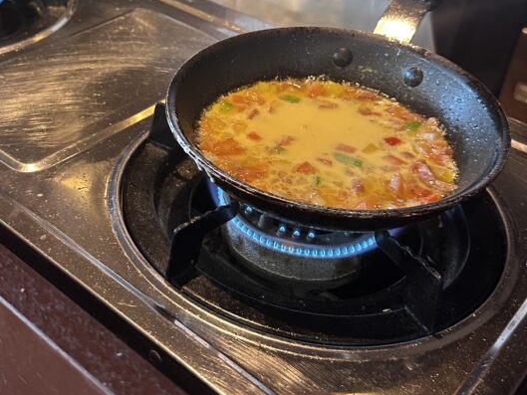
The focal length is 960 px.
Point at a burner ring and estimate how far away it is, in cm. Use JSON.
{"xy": [292, 246], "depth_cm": 58.6}
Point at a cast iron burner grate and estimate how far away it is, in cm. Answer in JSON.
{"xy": [311, 310], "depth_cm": 57.3}
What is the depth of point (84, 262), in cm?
58.9
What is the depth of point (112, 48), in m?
0.825
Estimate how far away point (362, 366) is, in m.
0.538
